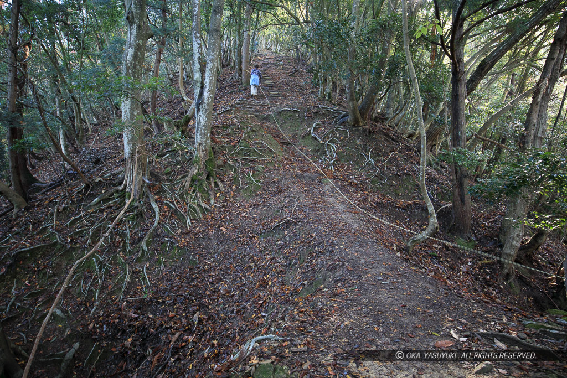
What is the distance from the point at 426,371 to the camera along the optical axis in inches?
115

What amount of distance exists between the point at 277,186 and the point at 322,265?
3636 millimetres

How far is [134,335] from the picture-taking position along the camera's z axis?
201 inches

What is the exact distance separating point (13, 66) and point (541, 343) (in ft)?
36.9

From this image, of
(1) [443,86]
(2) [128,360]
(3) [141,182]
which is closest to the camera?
(2) [128,360]

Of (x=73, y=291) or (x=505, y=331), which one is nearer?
(x=505, y=331)

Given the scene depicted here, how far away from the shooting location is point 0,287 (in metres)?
5.52

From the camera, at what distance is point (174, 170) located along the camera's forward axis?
8.33 meters

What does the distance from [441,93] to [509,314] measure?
24.0 ft

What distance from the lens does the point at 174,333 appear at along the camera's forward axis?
16.7ft

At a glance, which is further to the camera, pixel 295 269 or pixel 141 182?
pixel 141 182

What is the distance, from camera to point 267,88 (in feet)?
51.4

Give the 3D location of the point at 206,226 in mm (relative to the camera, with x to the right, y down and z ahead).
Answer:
(-2067, 1000, 7434)

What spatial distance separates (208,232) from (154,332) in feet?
8.68

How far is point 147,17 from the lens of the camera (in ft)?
21.7

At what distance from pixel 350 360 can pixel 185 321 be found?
340 centimetres

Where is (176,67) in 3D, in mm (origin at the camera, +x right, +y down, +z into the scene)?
(-8008, -9105, 20609)

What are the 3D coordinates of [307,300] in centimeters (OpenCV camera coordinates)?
(39, 183, 452)

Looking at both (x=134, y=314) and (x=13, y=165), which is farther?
(x=13, y=165)

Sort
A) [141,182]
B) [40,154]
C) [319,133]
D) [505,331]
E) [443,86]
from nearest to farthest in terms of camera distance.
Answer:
[505,331] → [141,182] → [443,86] → [319,133] → [40,154]

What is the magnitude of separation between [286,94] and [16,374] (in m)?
14.0

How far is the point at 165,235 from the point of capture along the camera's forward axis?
6.87 m

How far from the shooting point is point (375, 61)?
9070 millimetres
